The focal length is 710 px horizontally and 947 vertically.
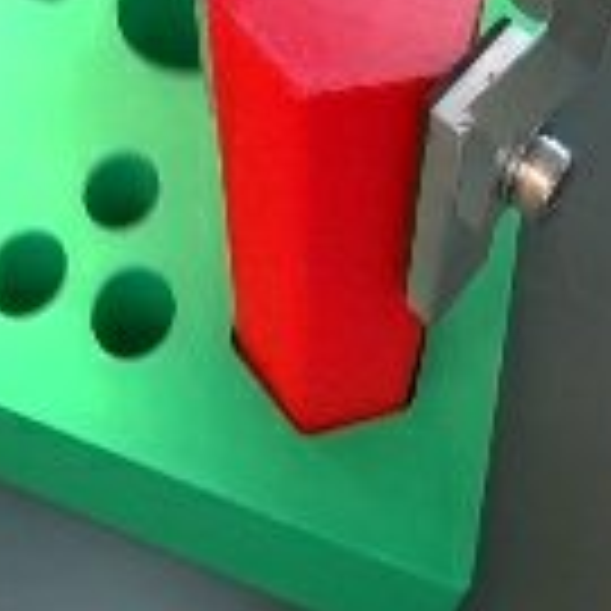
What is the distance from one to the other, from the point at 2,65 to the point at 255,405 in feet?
0.401

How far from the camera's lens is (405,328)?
0.520ft

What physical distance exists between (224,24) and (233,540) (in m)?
0.100

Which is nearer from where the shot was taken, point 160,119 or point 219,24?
point 219,24

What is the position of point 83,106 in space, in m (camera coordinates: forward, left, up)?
(0.217, 0.068, 0.046)

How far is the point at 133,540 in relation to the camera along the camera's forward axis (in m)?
0.209

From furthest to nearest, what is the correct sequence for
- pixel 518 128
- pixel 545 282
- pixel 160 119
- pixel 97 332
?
pixel 545 282, pixel 160 119, pixel 97 332, pixel 518 128

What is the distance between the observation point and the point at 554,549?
0.211 meters

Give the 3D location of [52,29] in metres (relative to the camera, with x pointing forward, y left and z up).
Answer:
(0.230, 0.083, 0.068)

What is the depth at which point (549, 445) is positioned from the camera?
225 mm

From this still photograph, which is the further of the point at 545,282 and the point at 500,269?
the point at 545,282

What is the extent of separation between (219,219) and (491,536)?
10.8 centimetres

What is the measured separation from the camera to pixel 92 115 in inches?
8.48

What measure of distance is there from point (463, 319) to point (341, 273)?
0.060 meters

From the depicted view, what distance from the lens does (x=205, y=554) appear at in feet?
0.639

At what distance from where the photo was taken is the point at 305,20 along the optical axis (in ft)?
0.405

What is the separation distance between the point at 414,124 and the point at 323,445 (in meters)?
0.071

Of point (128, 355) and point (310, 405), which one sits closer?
point (310, 405)

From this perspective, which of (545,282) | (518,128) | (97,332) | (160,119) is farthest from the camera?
(545,282)

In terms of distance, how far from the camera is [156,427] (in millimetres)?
174

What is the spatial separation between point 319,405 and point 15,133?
11.5 cm

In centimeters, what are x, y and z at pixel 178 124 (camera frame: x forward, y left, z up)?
(21.5, 3.8, 4.1)

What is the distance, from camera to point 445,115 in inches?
4.46
